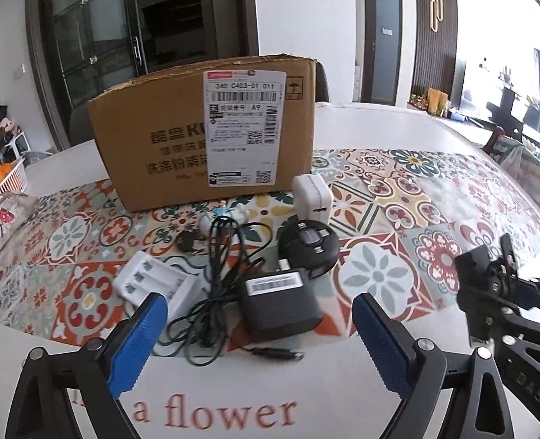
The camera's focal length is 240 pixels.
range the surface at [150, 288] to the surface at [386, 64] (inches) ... 158
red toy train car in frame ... NO.
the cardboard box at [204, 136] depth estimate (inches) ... 9
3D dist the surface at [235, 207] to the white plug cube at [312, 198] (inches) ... 3
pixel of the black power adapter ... [279, 305]
